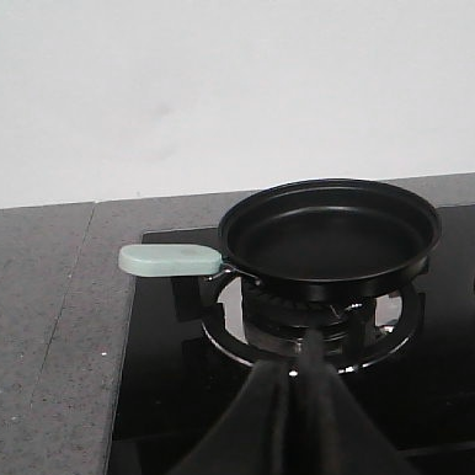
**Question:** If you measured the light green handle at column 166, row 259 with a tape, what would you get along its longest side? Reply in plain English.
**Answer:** Maybe 6.4 centimeters.

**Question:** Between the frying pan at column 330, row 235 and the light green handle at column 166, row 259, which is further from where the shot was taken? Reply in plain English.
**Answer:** The frying pan is further away.

